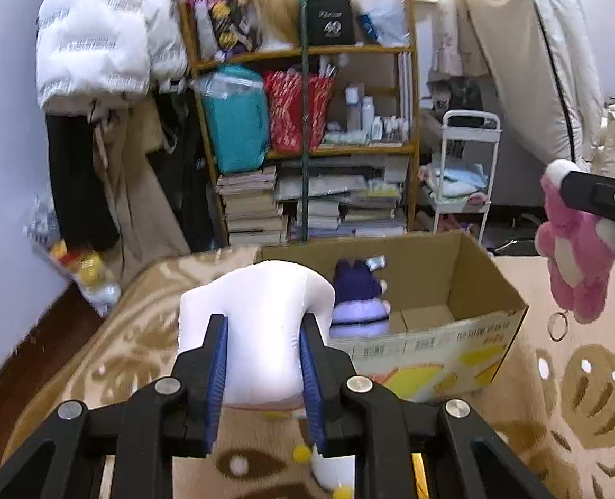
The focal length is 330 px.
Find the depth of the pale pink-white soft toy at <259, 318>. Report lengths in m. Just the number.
0.106
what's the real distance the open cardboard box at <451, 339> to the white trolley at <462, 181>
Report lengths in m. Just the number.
0.818
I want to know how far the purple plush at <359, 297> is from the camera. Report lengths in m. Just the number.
0.334
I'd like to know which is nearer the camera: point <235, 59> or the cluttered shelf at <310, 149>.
point <235, 59>
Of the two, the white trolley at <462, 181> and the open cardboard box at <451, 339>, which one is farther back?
white trolley
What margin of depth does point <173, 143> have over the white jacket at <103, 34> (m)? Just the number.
0.526
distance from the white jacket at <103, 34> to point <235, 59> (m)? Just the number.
0.423
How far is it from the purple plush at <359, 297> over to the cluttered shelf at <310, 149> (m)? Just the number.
0.749
